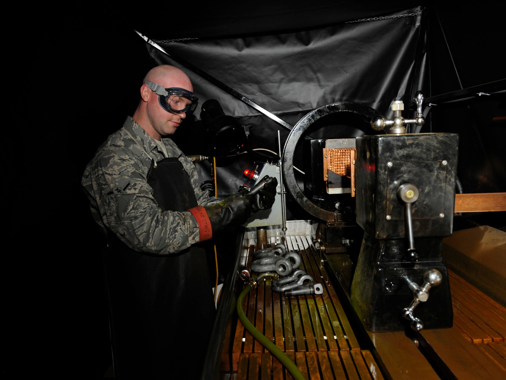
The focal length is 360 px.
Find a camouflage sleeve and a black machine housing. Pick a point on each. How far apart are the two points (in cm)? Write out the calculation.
Camouflage sleeve: at (137, 207), depth: about 111.5 cm
Black machine housing: at (389, 226), depth: about 88.7 cm
Gap in the image plane: about 69.5 cm
Depth gap = 111.5 - 88.7 = 22.8 cm
Total distance = sqrt(gap in the image plane^2 + depth gap^2) = sqrt(69.5^2 + 22.8^2) = 73.1 cm
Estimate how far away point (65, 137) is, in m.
1.243
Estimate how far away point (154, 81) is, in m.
1.323
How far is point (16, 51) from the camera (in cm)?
105.9
